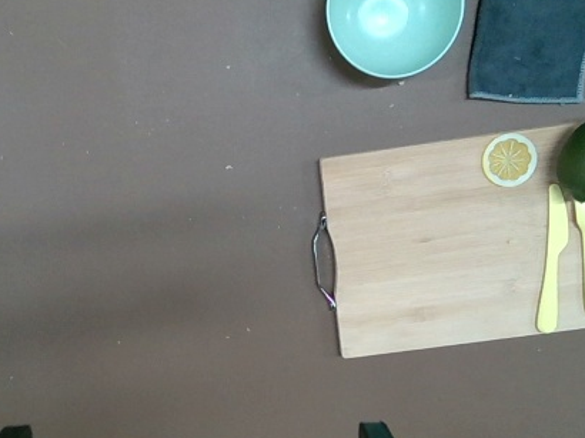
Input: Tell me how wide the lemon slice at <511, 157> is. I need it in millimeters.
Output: 59 millimeters
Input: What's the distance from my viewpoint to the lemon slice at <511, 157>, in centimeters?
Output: 60.0 centimeters
